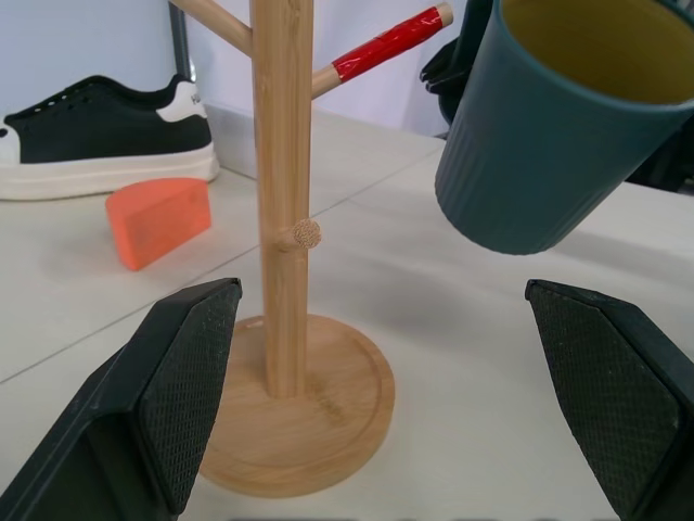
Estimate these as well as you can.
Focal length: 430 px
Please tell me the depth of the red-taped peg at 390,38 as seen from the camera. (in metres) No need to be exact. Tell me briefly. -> The range from the camera to the red-taped peg at 390,38 is 0.16 m.
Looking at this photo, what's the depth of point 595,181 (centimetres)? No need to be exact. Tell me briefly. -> The range from the camera to point 595,181 is 16 cm.
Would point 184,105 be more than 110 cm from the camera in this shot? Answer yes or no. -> no
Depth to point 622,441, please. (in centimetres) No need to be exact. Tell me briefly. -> Looking through the camera, point 622,441 is about 7 cm away.
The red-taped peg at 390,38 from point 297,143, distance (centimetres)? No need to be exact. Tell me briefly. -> Straight-line distance, the red-taped peg at 390,38 to point 297,143: 5 cm.
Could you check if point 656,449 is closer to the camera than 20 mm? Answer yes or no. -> no
